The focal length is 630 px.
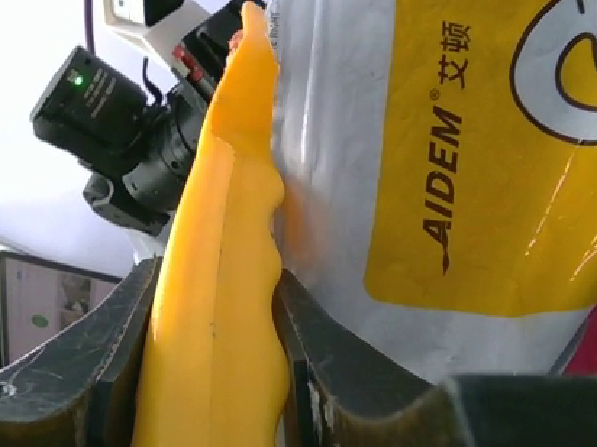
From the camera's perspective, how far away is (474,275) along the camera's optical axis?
16.7 cm

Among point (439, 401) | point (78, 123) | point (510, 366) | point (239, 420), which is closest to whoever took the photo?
point (439, 401)

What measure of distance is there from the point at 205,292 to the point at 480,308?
8.5cm

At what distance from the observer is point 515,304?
0.165 meters

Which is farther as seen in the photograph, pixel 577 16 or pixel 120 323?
pixel 577 16

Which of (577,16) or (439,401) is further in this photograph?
(577,16)

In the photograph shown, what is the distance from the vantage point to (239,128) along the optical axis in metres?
0.160

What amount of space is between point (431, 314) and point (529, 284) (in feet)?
0.083

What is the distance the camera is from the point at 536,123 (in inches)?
6.59

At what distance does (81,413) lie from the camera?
0.065 m

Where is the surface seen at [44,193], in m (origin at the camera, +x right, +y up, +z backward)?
(-0.392, 0.047, -0.924)

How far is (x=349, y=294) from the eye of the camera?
166 millimetres

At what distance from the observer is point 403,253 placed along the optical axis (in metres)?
0.167

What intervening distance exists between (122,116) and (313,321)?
0.298 meters

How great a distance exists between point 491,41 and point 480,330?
0.247ft

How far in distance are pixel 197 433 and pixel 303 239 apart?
0.078 metres

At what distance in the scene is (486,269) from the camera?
167mm

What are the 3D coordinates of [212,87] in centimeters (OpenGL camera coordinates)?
(-4.5, 7.0, -32.0)

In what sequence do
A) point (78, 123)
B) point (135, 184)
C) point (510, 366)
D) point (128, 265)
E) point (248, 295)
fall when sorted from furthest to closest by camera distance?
point (128, 265)
point (135, 184)
point (78, 123)
point (510, 366)
point (248, 295)

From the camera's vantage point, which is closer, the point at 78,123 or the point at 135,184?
the point at 78,123

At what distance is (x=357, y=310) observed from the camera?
16.6 centimetres

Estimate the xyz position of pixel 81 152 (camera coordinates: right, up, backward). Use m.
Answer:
(-0.134, 0.044, -0.372)
